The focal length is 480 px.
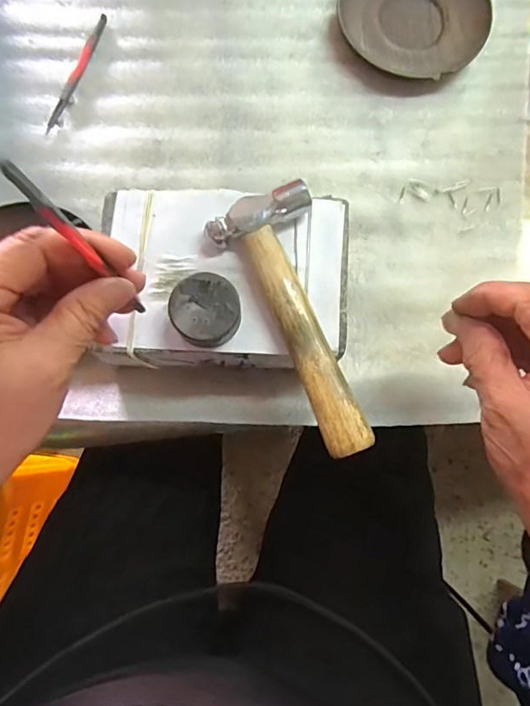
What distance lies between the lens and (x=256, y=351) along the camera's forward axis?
0.890 feet

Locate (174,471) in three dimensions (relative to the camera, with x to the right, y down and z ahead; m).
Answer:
(-0.074, 0.097, 0.388)

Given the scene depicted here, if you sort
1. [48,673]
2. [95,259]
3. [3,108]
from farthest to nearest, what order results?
[3,108] > [48,673] > [95,259]

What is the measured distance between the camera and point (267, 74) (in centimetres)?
36.7

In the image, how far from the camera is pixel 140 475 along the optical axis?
1.231 ft

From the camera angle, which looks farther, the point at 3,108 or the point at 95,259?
the point at 3,108

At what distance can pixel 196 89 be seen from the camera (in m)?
0.360

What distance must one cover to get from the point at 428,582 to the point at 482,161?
34.0 centimetres

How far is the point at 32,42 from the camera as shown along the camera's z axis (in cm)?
37.0

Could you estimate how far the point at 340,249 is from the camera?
28.1cm

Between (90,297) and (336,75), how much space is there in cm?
27.8

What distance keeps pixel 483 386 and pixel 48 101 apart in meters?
0.360

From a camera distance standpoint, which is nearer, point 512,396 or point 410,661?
point 512,396

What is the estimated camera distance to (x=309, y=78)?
36.8 cm

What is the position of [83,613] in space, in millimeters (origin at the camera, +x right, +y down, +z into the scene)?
(-128, 183, 330)

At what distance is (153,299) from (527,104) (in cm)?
32.5

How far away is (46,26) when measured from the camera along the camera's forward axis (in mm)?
370

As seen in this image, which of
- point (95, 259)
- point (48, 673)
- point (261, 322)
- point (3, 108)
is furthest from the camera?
point (3, 108)

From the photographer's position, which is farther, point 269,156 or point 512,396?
point 269,156

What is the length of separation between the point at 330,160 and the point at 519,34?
0.185 m

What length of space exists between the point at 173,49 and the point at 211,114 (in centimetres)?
6.4

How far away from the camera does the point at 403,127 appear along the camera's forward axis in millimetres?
363

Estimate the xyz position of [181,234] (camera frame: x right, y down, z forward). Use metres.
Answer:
(-0.049, -0.069, 0.280)
